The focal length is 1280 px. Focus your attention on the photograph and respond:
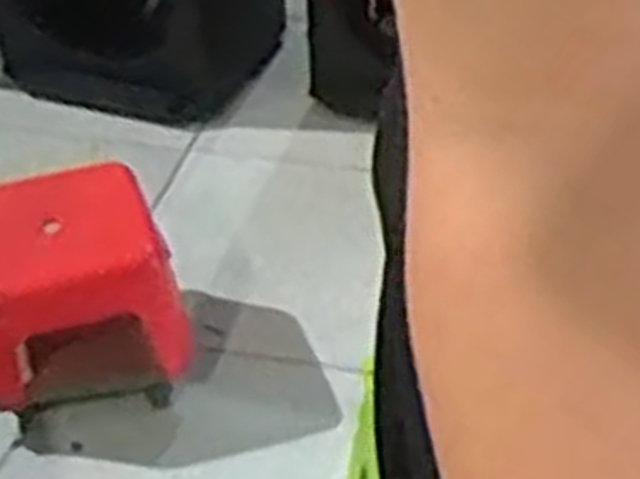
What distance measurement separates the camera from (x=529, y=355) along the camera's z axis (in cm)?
25.8

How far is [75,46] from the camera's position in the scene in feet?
6.480

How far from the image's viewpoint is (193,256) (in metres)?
1.626

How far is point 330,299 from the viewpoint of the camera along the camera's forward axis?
4.994ft

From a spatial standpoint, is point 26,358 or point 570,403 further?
point 26,358

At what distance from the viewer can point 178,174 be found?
1.785m

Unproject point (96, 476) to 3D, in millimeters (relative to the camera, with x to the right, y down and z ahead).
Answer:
(-235, 250, 1345)

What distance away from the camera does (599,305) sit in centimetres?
25.7

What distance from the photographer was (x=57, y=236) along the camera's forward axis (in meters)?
1.385

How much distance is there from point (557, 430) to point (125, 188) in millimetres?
1227

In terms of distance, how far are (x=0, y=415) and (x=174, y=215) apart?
42.7 cm

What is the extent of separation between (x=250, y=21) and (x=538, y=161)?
1.782 m

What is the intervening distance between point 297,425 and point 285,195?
1.331ft

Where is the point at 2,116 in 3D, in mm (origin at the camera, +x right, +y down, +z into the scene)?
(-461, -176, 1912)

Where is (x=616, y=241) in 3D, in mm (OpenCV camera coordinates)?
(60, 0, 256)

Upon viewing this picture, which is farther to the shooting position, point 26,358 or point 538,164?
point 26,358

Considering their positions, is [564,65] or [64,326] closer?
[564,65]

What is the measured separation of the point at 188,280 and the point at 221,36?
0.542 meters

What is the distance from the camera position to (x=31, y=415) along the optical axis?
4.505 ft

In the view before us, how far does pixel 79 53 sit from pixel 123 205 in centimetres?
62.0

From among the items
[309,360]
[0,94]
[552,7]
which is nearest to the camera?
[552,7]

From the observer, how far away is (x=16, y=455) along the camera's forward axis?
4.444 feet

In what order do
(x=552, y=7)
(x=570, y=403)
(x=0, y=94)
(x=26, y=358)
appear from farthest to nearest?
(x=0, y=94)
(x=26, y=358)
(x=570, y=403)
(x=552, y=7)
